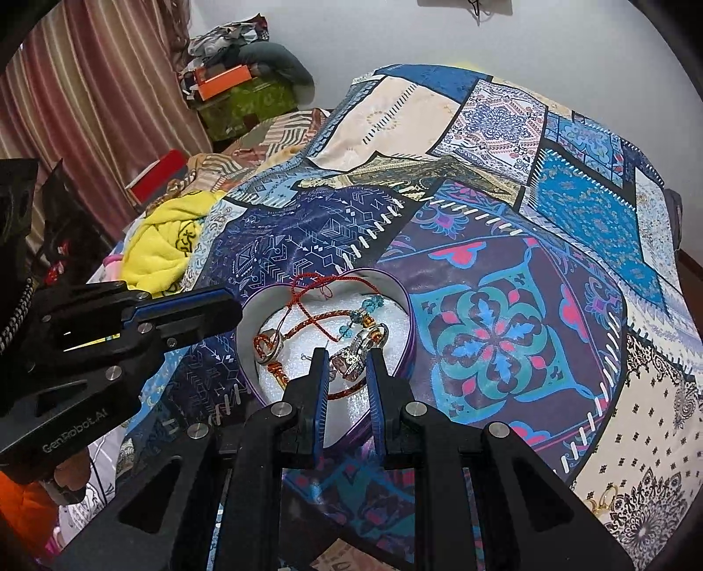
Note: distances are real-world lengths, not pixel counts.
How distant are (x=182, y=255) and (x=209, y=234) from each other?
0.340 ft

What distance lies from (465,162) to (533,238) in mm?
210

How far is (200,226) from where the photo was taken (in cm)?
39.8

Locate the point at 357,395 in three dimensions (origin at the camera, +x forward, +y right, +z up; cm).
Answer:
(12.3, 0.7, -5.0)

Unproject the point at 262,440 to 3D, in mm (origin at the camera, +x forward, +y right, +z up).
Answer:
(62, -22, -40)

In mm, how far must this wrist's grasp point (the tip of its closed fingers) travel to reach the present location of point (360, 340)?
17

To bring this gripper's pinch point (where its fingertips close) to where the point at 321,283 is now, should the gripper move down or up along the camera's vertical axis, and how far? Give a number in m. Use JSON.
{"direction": "up", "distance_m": 0.041}

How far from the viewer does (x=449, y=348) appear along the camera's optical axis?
0.15 meters

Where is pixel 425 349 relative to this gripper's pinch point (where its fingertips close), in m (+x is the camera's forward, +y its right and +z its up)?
(0.025, 0.048, 0.002)

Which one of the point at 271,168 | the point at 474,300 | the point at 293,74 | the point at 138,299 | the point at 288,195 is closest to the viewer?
the point at 138,299

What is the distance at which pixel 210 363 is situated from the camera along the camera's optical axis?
7.01 inches

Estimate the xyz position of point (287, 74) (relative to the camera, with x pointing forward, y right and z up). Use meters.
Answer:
(1.137, -0.311, 1.213)

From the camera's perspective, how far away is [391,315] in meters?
0.14

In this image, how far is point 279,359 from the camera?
0.474ft

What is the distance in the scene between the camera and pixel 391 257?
184 millimetres

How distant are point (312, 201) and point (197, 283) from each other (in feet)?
0.54

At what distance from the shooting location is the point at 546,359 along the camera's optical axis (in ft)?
0.40

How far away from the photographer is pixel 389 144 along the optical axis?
397 mm

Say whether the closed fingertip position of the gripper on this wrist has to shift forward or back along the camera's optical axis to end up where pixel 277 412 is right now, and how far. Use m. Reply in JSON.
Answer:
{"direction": "back", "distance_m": 0.055}

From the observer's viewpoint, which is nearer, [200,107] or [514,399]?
[514,399]

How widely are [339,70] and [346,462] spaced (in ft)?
5.36

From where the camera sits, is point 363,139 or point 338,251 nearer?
point 338,251

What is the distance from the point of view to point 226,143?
54.86 inches

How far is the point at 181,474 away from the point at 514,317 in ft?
0.57

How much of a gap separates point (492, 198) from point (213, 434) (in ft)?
0.85

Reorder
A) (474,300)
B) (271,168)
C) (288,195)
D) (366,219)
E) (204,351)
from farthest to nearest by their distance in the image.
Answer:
(271,168) → (288,195) → (366,219) → (204,351) → (474,300)
